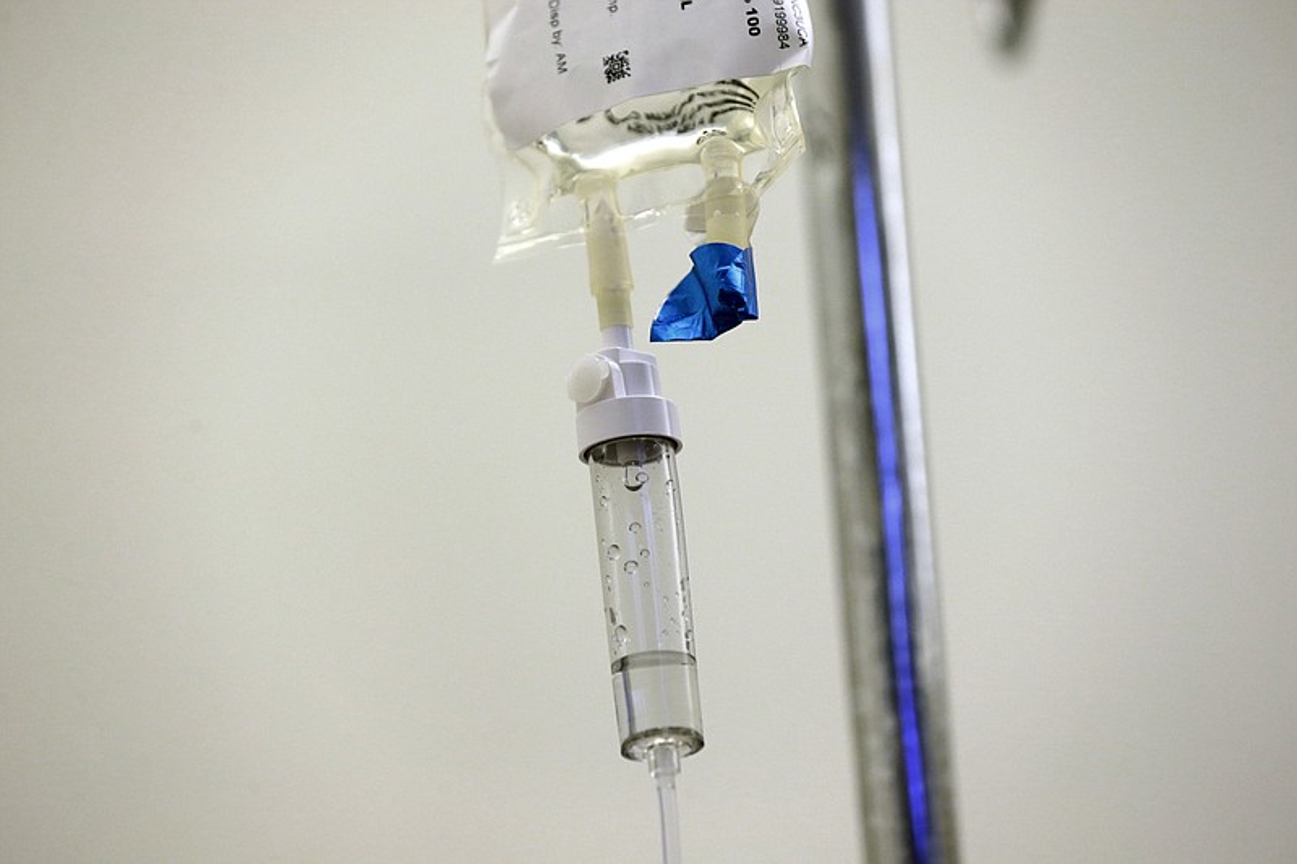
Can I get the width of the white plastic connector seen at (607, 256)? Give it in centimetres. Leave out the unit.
0.8

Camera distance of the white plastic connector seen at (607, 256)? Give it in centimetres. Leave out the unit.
39.7

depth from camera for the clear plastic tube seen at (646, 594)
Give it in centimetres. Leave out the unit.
38.2

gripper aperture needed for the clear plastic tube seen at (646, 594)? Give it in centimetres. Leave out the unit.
1.6

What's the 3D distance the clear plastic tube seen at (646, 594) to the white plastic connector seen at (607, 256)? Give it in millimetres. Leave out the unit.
66

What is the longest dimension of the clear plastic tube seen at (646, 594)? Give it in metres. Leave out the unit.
0.057

